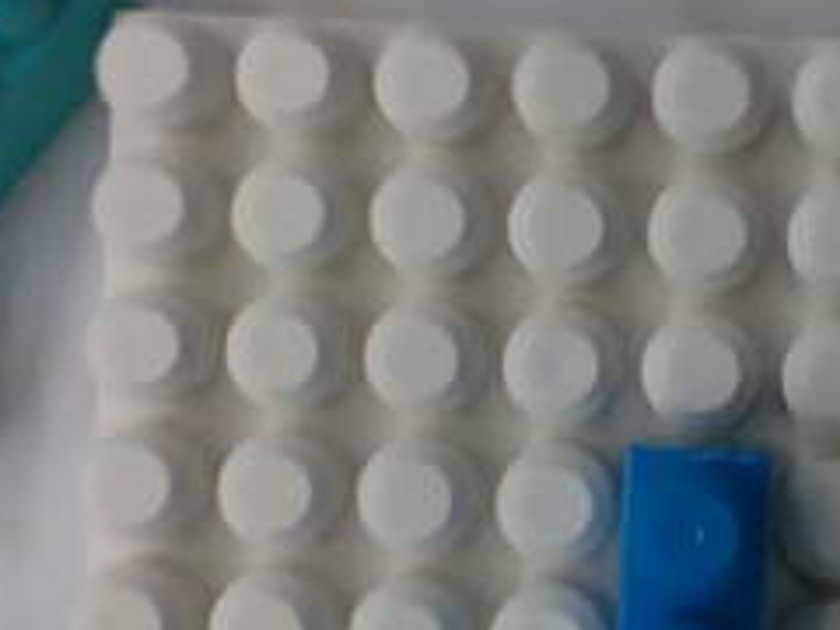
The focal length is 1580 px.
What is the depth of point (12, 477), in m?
0.40
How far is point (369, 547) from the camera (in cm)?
36.2
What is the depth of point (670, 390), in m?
0.35
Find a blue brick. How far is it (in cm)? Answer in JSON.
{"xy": [694, 491], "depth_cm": 31.2}
